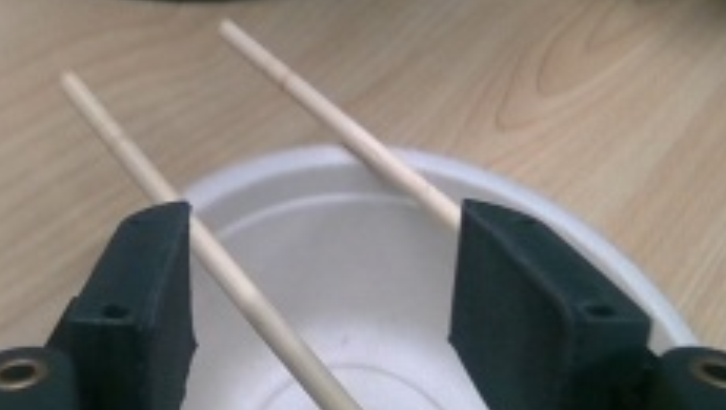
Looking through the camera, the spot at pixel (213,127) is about 22.3 cm away.
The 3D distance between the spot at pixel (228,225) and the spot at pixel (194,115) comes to 8.3 cm.
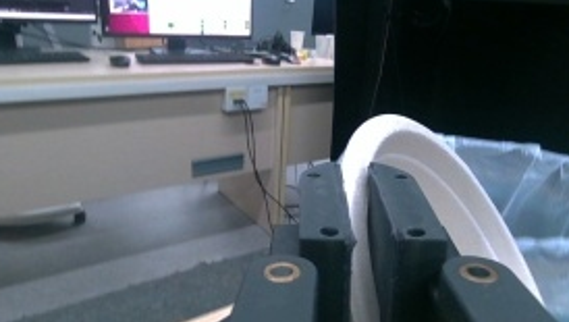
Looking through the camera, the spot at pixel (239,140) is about 173.6 cm away.
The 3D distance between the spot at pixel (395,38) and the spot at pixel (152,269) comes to 120.6 cm.
